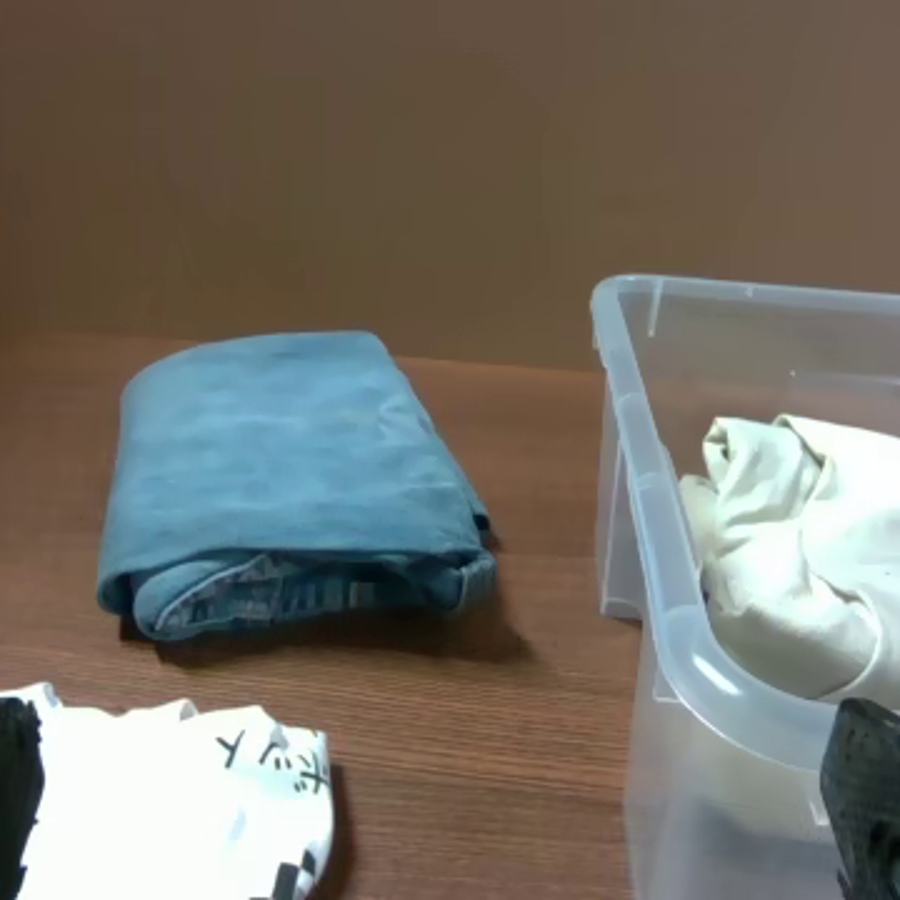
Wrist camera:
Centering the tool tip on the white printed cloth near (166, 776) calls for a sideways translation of 8.5 cm left.
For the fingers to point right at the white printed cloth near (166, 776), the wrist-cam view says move down.
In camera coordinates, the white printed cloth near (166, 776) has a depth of 25.1 cm.
